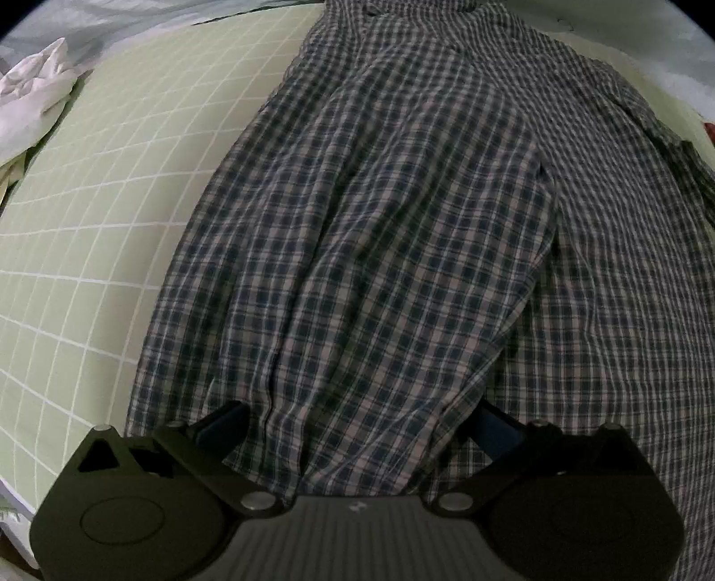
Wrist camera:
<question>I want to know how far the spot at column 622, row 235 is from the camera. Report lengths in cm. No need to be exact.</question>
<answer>~16 centimetres</answer>
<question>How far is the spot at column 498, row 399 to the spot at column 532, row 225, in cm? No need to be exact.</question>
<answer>~9 centimetres</answer>
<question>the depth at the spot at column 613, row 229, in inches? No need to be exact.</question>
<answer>~6 inches</answer>
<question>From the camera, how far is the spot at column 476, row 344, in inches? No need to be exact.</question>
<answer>~5 inches</answer>
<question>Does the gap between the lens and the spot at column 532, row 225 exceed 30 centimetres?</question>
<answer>no</answer>
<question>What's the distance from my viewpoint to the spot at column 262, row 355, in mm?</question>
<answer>~133 millimetres</answer>
